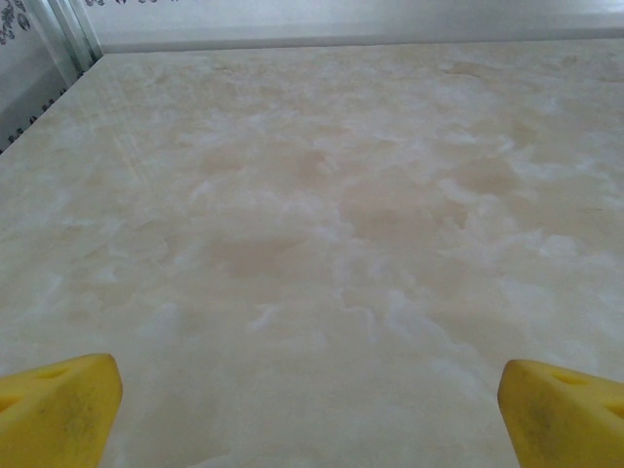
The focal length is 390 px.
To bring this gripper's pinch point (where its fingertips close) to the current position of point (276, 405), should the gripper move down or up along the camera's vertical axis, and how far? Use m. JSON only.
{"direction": "down", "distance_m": 0.033}

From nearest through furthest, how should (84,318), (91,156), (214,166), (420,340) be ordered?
(420,340) → (84,318) → (214,166) → (91,156)

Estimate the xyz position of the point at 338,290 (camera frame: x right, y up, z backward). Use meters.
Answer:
(0.016, -0.026, -0.188)

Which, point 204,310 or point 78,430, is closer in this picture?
point 78,430

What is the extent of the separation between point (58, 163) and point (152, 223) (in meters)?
0.115

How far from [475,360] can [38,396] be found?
0.152 meters

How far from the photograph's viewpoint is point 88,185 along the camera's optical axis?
0.260m

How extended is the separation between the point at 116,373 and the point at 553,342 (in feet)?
0.548

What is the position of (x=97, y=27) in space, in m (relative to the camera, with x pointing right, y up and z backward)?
(-0.234, 0.235, -0.426)

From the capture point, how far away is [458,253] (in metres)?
0.197

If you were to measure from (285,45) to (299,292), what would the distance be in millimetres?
322

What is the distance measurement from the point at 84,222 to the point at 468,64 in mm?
329

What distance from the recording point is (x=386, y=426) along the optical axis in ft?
0.475

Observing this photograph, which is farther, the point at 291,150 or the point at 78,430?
the point at 291,150

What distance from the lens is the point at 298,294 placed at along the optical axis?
0.188 m

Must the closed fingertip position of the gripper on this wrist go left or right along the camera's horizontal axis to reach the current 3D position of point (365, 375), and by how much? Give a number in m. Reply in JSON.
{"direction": "right", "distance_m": 0.024}

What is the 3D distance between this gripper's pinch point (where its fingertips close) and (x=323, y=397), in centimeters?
6.8

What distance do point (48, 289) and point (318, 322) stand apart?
14.5 cm

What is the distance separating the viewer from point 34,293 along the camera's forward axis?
7.90 inches

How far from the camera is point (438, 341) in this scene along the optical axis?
0.545 feet

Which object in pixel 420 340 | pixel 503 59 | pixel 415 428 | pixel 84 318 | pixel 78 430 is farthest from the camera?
pixel 503 59

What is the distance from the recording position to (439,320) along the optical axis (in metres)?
0.173

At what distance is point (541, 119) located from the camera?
0.891 ft

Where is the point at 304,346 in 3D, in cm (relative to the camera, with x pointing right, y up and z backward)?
(0.0, -4.8, -16.9)

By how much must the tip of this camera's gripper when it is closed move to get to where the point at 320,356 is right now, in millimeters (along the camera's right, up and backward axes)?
(6, -17, -72)

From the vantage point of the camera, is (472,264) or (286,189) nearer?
(472,264)

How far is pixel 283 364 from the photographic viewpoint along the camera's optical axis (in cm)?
16.4
